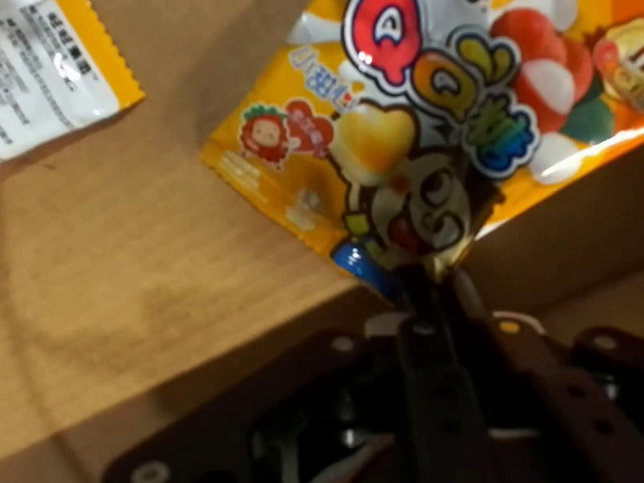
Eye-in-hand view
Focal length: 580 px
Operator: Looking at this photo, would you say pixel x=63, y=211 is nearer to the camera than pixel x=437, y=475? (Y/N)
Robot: N.
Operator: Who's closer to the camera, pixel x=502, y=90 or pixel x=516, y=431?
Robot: Pixel x=516, y=431.
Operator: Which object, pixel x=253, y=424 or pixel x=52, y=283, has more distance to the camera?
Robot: Pixel x=52, y=283.
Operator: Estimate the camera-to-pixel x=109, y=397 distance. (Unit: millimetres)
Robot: ~222 millimetres.
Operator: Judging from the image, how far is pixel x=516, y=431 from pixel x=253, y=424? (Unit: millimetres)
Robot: ~47 millimetres.
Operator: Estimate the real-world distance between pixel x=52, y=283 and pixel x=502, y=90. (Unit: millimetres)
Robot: ~162 millimetres.
